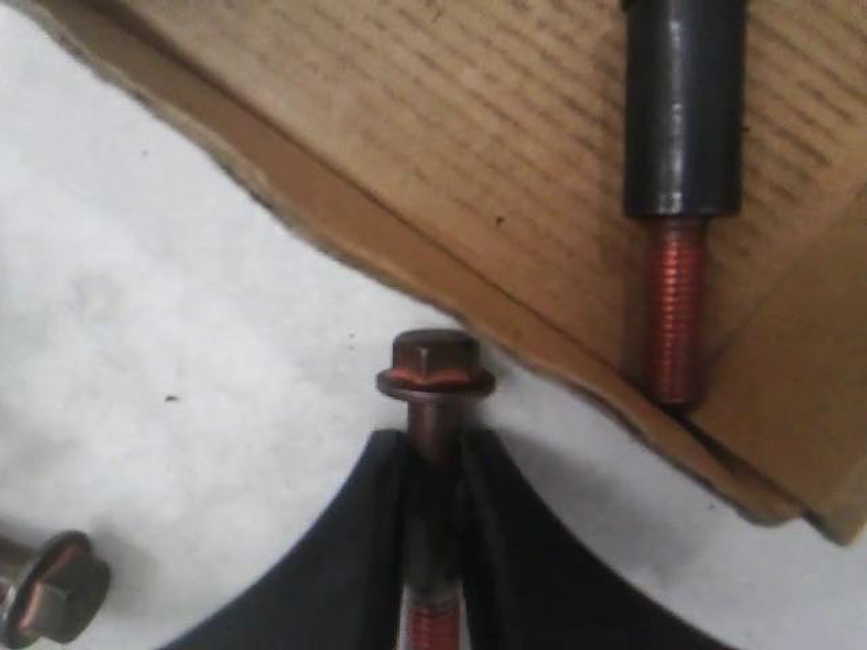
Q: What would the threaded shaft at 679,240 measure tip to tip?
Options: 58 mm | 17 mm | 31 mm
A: 31 mm
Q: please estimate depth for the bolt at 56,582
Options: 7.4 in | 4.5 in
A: 4.5 in
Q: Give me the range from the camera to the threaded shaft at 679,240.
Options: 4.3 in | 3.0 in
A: 4.3 in
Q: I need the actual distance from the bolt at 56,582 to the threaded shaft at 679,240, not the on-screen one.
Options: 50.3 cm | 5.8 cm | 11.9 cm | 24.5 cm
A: 11.9 cm
